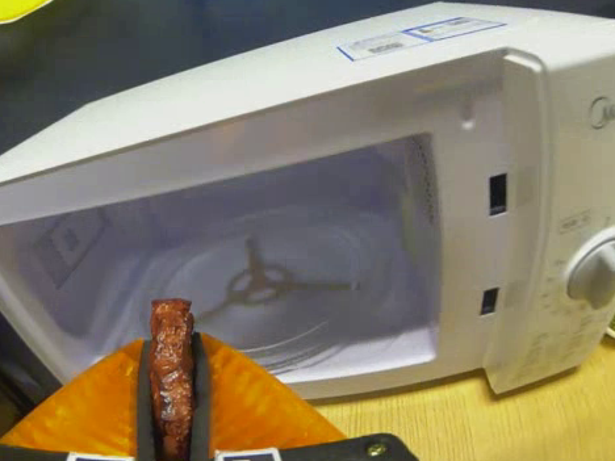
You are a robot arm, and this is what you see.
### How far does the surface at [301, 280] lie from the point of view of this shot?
The depth is 360mm.

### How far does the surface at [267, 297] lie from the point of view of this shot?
The depth is 355mm.

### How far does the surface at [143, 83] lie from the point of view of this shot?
The depth is 550mm.

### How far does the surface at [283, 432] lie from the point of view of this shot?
The depth is 91mm.

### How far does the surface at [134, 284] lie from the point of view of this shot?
The depth is 388mm.

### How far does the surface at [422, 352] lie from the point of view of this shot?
The depth is 267mm.

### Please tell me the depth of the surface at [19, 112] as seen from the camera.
It's about 550mm away.

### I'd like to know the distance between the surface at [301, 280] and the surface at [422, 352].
~132mm

